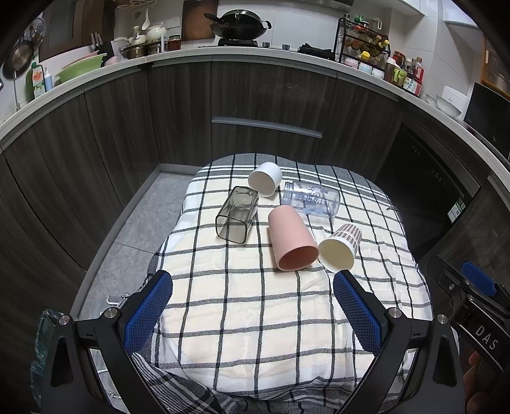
> Printed on a clear overhead transparency and flipped over, which side of the smoky square cup near <237, 215> would the plaid paper cup near <339, 248> show up on, right or left?
Left
> Which is horizontally closer to the right edge of the image, the plaid paper cup near <339, 248> or the smoky square cup near <237, 215>?
The plaid paper cup
